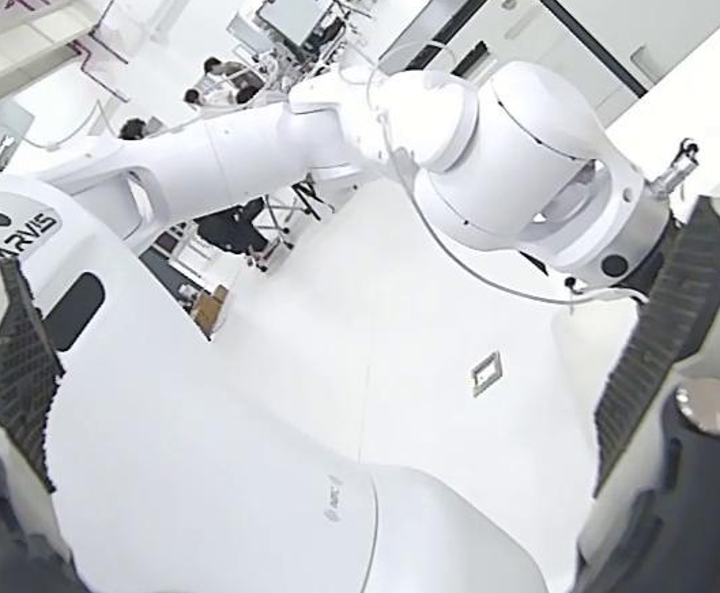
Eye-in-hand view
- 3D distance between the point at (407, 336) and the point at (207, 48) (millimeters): 4120
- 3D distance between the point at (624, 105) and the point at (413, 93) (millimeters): 798
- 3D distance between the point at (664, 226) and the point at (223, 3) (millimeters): 5994
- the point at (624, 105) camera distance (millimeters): 1060
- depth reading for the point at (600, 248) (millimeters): 369
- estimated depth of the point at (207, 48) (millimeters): 5711
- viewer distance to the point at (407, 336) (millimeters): 2761
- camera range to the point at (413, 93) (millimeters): 397
